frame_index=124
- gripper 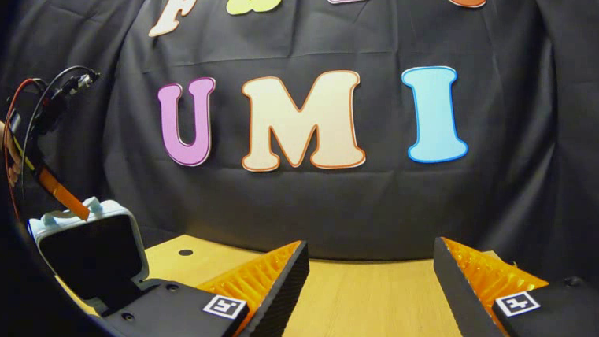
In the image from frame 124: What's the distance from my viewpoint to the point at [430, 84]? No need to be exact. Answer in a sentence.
The point at [430, 84] lies at roughly 59cm from the camera.
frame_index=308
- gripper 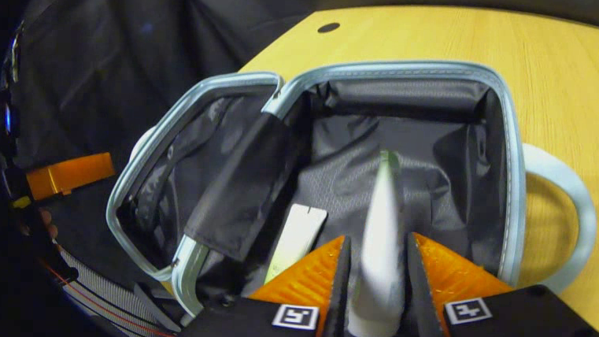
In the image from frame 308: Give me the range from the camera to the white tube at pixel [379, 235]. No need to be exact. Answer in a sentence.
The white tube at pixel [379, 235] sits 13cm from the camera.
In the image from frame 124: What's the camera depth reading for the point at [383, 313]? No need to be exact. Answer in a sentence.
The point at [383, 313] appears at a camera distance of 46cm.
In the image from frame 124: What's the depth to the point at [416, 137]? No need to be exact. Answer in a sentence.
From where the picture was taken, the point at [416, 137] is about 61cm away.
